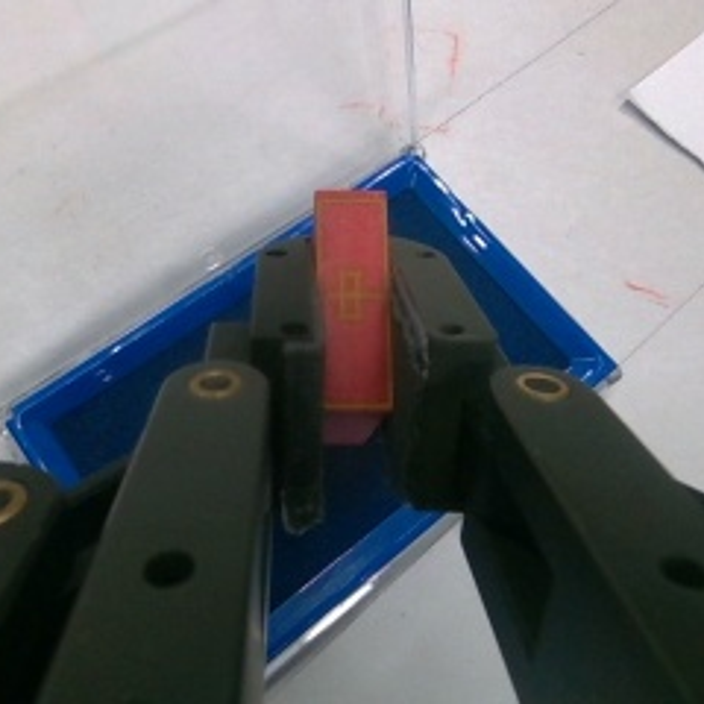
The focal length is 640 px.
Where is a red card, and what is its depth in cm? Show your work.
Position in the image: (353, 300)
Endpoints: (348, 193), (361, 442)
Apparent size = √((361 - 348)² + (442 - 193)²) = 249 px
Real size ≈ 4.3 cm
Depth = focal length × real size / apparent size = 640 × 4.3 / 249 = 11.1 cm
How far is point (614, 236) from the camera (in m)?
0.20
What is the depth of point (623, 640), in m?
0.05
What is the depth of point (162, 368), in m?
0.16
